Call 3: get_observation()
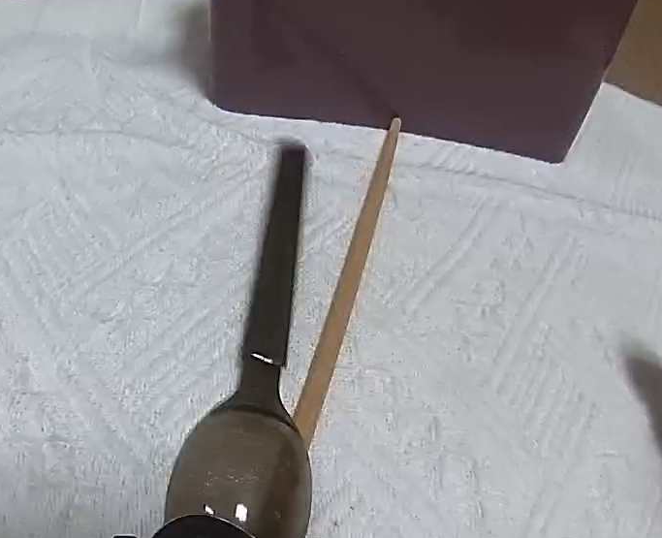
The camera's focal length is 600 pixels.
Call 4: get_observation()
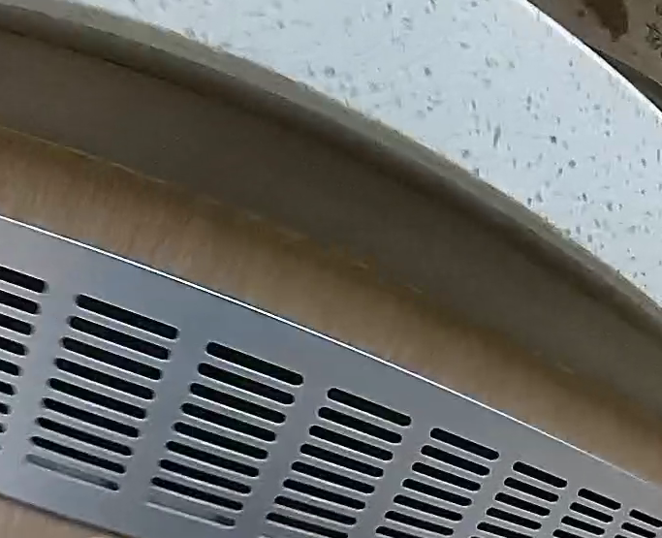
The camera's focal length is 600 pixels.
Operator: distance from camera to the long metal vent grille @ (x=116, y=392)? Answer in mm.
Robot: 153
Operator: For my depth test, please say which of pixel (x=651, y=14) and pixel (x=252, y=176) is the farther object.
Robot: pixel (x=651, y=14)
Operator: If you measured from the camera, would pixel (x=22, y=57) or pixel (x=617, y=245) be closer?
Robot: pixel (x=22, y=57)
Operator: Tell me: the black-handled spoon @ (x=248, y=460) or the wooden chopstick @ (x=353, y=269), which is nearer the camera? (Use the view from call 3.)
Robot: black-handled spoon
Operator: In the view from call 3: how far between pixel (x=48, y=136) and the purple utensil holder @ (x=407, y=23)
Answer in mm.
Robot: 152
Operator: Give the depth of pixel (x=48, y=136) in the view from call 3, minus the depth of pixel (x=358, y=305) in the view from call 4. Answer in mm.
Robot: 51
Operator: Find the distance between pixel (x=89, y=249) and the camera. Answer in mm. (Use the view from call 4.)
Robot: 146
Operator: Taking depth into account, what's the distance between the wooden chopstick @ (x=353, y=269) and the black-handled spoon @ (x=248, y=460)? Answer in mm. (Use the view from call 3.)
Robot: 87
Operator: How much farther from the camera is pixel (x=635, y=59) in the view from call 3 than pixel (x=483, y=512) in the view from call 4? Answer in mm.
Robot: 202
